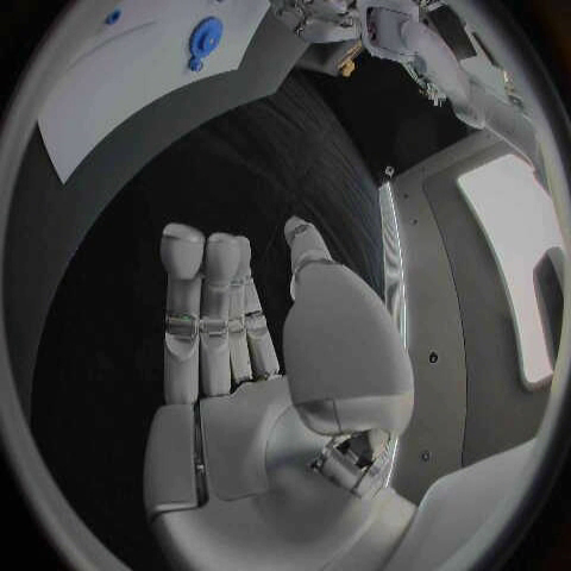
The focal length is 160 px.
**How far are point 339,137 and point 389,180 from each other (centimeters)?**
approximately 125.7cm

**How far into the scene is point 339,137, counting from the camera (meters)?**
approximately 1.657m

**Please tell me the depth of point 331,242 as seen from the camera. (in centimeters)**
approximately 107.4cm

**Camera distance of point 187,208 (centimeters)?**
approximately 52.5cm

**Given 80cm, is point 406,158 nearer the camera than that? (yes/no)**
no

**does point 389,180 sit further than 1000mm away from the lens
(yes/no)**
yes

